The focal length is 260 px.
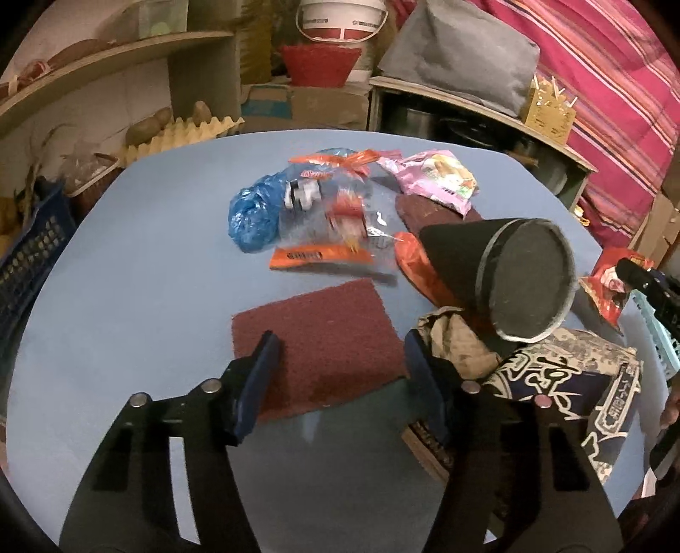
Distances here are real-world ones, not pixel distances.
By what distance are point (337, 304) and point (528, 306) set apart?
103mm

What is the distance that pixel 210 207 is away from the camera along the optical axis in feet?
0.725

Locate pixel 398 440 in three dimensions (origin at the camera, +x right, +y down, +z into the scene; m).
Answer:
(0.029, 0.085, 0.109)

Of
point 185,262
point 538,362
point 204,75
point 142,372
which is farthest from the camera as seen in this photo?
point 204,75

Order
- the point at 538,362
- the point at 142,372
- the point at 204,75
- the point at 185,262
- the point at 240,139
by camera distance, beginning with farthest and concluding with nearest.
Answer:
the point at 204,75 > the point at 240,139 > the point at 185,262 > the point at 142,372 > the point at 538,362

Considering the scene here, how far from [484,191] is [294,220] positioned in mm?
257

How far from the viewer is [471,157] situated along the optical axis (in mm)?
367

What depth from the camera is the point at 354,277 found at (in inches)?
7.02

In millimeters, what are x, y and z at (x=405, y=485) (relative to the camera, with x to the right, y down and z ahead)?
(32, 104, 93)

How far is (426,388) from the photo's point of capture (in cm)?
8.2

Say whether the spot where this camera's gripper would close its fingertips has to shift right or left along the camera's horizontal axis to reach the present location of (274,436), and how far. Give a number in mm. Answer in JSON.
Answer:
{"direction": "left", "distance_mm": 32}

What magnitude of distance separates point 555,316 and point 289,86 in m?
0.702

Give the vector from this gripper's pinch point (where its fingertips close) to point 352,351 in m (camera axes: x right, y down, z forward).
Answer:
(0.007, 0.007, 0.002)

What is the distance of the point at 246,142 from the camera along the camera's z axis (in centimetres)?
31.9

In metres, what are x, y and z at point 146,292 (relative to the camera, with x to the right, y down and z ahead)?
(-0.142, 0.015, 0.154)

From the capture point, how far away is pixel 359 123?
0.554 metres

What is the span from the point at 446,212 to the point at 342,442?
19.9 cm

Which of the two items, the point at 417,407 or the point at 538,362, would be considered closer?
the point at 538,362

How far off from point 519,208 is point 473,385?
30.4 cm

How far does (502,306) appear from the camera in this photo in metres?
0.100

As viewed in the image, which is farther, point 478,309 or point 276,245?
point 276,245

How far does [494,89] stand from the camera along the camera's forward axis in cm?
53.7

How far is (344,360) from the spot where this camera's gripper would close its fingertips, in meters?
0.011

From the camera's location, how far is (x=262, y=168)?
0.891ft

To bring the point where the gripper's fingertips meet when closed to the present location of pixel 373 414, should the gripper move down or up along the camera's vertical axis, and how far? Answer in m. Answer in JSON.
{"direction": "down", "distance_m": 0.038}

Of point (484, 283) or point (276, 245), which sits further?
point (276, 245)

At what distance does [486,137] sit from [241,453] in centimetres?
92.8
